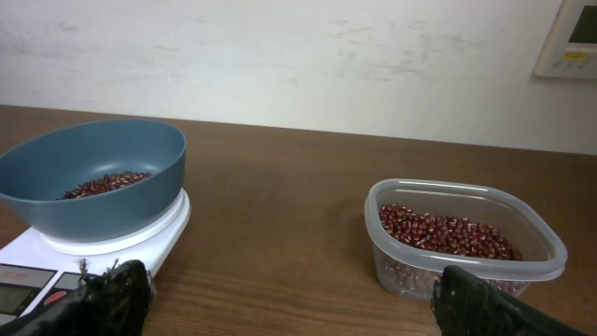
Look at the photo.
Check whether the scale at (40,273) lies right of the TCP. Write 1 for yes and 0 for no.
0
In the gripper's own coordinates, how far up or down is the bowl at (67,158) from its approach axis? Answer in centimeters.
down: 6.2
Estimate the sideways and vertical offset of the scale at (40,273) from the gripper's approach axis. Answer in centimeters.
left: 22.9, then down: 12.7
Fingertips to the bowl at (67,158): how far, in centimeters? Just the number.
36.3
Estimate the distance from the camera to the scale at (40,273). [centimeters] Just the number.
26.8
